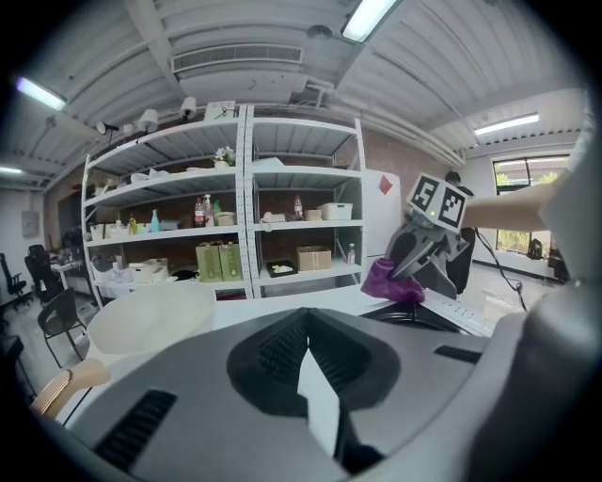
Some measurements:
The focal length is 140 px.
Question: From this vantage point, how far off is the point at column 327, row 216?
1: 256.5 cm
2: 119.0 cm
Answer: 2: 119.0 cm

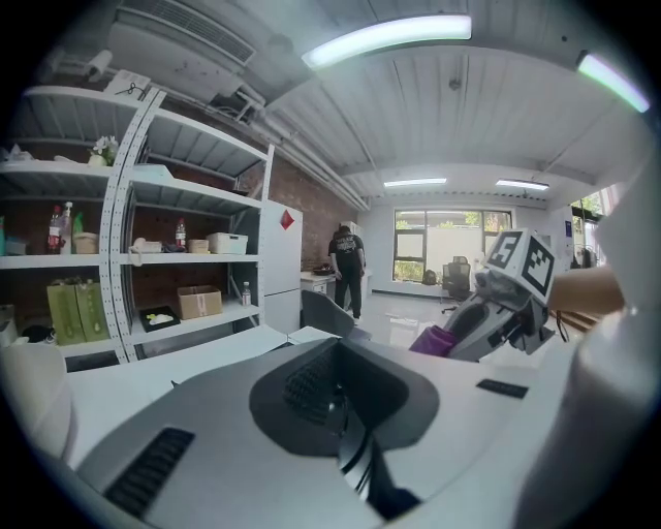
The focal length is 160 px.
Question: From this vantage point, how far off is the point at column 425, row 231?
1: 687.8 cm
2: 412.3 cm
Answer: 2: 412.3 cm

